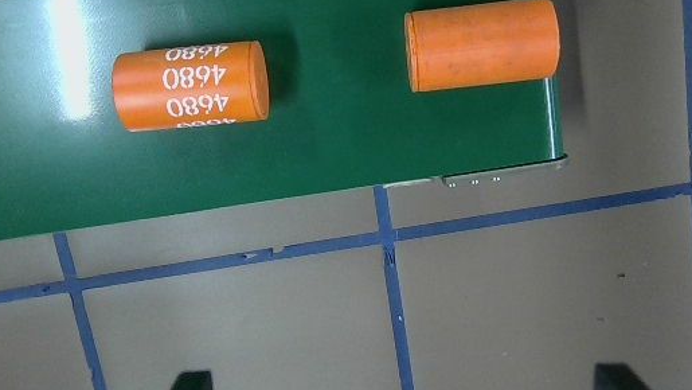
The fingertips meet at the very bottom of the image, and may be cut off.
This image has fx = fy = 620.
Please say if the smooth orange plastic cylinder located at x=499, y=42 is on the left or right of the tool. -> The lateral correction needed for the smooth orange plastic cylinder located at x=499, y=42 is to the right.
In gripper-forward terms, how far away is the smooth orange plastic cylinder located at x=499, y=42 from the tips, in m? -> Looking down the gripper's axis, the fingertips are behind the smooth orange plastic cylinder located at x=499, y=42 by 0.200 m.
